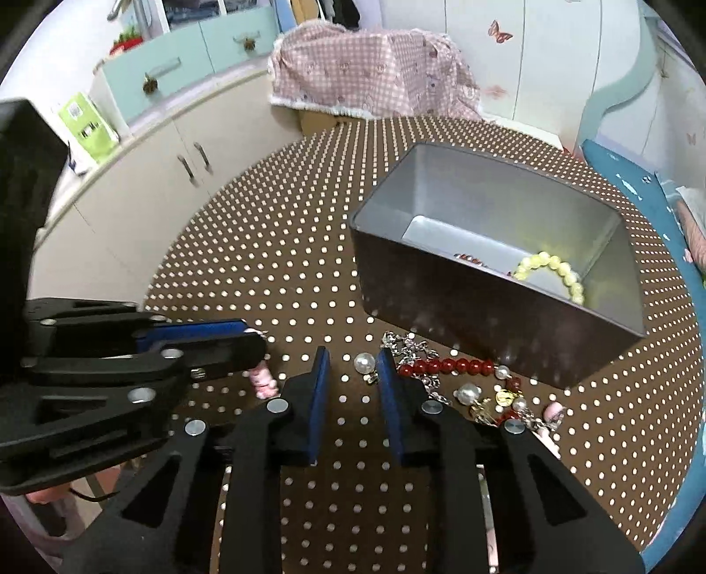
Could you estimate how far the spot at pixel [224, 327] is from the camera?
A: 12.1 centimeters
B: 7.2 centimeters
Answer:
A
I want to know how far the spot at pixel [411, 411] is from the camera.
A: 3.7 centimeters
B: 7.8 centimeters
Answer:
B
what is the distance from camera to the spot at pixel [166, 151] minus the distance to the spot at pixel [185, 247]
A: 23.7 centimeters
B: 35.9 centimeters
C: 10.4 centimeters
D: 15.7 centimeters
Answer:
B
Let me know the depth of the spot at pixel [206, 399].
A: 45.3 centimeters
B: 20.8 centimeters
C: 14.0 centimeters
D: 30.7 centimeters
Answer:
C
Camera-to-spot at pixel [364, 139] range?
A: 30.6 centimeters
B: 14.5 centimeters
Answer:
A
Guess how far the spot at pixel [240, 74] is from the lens.
A: 33.8 centimeters
B: 73.2 centimeters
Answer:
B
what's the real distance the spot at pixel [240, 74] to the spot at pixel [166, 151]
A: 45.0 centimeters
B: 23.2 centimeters
C: 11.9 centimeters
D: 6.1 centimeters
Answer:
A
